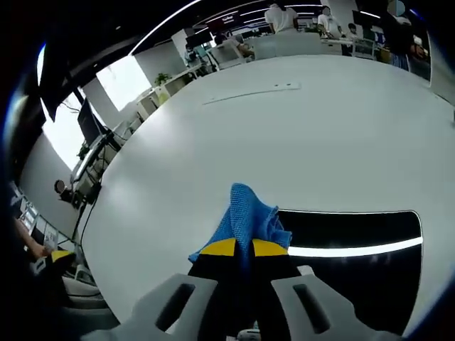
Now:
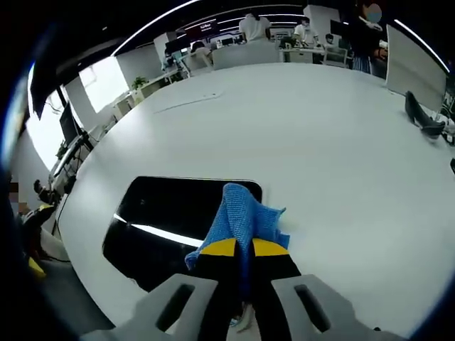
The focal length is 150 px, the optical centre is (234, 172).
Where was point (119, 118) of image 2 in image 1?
[144, 116]
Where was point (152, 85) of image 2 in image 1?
[176, 81]
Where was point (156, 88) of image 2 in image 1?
[181, 84]
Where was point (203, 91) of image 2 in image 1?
[266, 81]
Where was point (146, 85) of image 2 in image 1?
[170, 81]
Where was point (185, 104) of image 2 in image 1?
[252, 95]
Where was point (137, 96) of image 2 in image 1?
[161, 92]
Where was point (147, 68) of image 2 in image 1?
[168, 64]
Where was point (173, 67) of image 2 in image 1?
[197, 62]
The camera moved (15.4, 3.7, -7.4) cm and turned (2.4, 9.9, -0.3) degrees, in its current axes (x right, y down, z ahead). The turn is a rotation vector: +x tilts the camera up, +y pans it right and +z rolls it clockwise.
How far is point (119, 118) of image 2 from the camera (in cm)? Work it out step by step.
In image 1: (144, 116)
Lens distortion: too large to triangulate
Depth: about 353.5 cm
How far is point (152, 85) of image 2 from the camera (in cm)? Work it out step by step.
In image 1: (176, 81)
Lens distortion: too large to triangulate
Depth: about 317.5 cm
